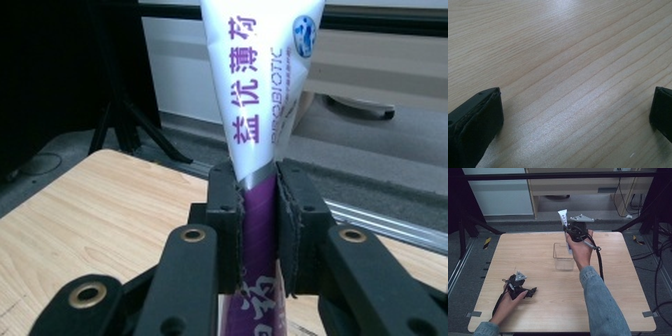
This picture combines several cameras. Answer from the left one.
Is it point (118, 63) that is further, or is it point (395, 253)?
point (118, 63)

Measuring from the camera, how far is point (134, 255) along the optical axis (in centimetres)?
38.3

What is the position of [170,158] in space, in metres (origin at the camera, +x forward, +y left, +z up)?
(1.591, 0.281, 0.048)

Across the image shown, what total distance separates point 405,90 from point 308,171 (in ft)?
1.64

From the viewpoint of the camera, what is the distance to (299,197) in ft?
0.27

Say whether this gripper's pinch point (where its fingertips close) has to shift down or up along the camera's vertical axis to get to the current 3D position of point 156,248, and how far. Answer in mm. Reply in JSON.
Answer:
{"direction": "down", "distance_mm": 95}

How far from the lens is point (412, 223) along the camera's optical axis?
3.687 feet

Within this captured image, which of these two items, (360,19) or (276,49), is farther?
(360,19)

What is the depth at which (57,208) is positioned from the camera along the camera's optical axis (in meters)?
0.46

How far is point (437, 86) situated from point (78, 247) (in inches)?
48.97

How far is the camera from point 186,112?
5.638ft

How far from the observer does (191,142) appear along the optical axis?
1.67 m

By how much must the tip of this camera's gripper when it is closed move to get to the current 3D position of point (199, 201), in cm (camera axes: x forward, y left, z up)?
(34.1, 4.6, -4.0)

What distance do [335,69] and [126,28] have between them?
3.100 ft

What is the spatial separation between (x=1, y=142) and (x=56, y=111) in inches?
10.78

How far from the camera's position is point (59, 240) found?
16.15 inches

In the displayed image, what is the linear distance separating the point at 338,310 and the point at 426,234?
1.24 metres

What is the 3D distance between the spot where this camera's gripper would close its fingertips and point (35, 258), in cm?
39.0

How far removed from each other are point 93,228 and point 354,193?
111.3 centimetres

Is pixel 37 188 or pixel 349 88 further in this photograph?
pixel 37 188

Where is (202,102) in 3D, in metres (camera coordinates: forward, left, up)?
(1.631, 0.116, 0.349)

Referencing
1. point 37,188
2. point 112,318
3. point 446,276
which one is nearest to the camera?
point 112,318

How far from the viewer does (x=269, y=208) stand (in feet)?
0.30

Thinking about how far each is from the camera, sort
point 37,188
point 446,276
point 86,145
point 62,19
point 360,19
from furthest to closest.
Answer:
point 86,145
point 37,188
point 62,19
point 360,19
point 446,276

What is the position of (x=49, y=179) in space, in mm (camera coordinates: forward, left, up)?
(1493, 856, -58)

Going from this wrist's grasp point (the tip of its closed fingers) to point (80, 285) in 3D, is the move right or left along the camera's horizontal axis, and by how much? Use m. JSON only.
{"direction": "left", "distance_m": 0.038}

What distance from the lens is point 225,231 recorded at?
7.8cm
